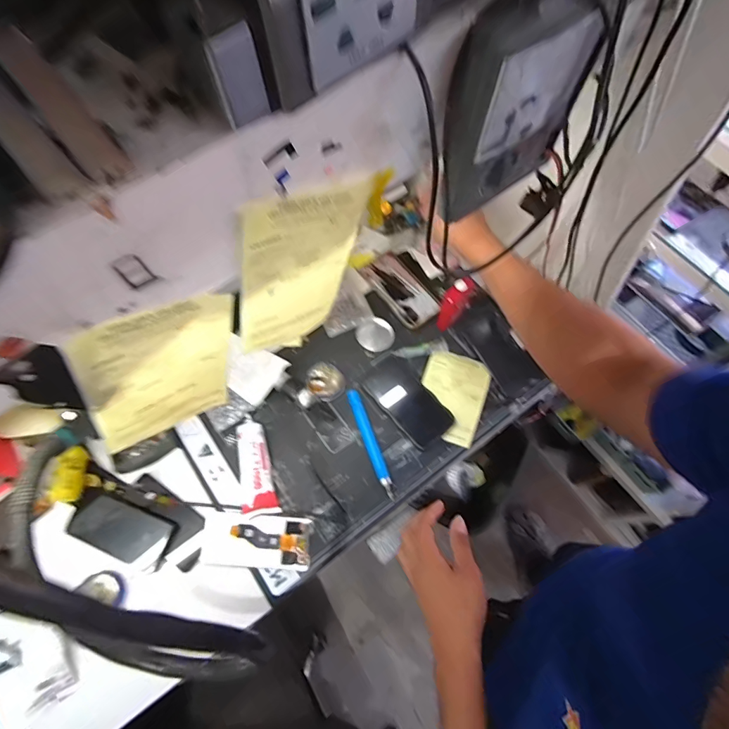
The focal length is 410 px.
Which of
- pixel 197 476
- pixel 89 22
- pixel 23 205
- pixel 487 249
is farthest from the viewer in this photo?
pixel 197 476

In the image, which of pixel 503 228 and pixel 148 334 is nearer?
pixel 148 334

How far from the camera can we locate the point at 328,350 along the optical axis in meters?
0.736

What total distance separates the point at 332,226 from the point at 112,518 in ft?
1.896

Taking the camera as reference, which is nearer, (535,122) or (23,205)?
(23,205)

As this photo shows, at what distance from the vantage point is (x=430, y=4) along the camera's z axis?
219 millimetres

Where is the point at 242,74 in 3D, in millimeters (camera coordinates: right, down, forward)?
(-54, -128, 183)

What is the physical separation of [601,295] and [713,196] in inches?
18.18

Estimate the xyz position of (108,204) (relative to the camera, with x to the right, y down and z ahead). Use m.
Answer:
(-0.121, -0.075, 0.194)

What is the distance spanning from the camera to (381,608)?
123.3cm

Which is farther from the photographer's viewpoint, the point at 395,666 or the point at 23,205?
the point at 395,666

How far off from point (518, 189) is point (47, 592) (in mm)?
616

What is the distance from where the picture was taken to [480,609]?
1.418 feet

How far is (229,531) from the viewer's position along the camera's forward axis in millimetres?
608

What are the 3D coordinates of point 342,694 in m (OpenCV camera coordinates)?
(-0.060, 0.895, 1.119)

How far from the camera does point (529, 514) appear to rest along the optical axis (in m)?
1.283

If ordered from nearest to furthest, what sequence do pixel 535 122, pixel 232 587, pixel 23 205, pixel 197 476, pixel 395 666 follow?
pixel 23 205 → pixel 535 122 → pixel 232 587 → pixel 197 476 → pixel 395 666

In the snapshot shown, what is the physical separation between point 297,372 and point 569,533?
1071mm

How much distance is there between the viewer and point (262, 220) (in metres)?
0.259

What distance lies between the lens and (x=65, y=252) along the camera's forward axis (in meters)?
0.199

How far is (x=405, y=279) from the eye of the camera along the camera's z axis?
2.551ft

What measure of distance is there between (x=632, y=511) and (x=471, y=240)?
3.632 ft

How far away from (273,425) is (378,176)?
0.473 metres
